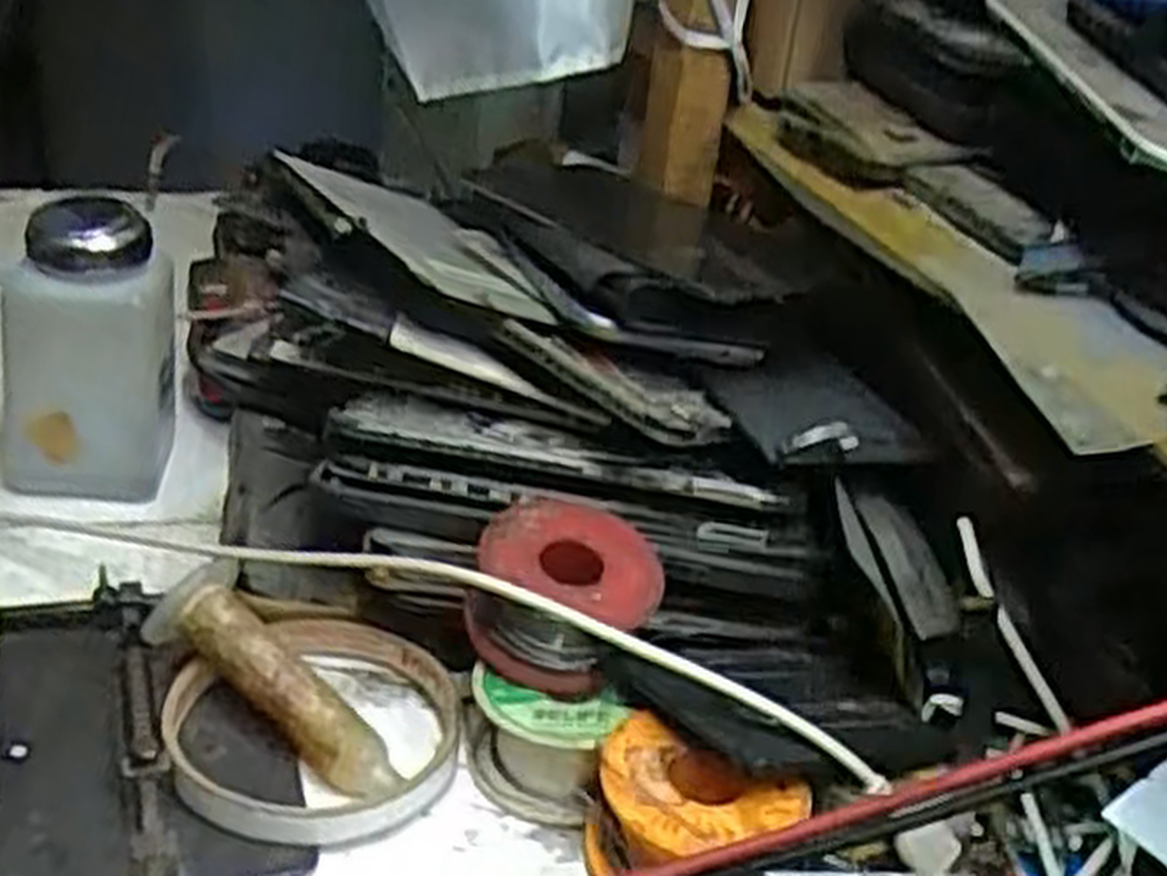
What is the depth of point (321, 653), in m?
0.362
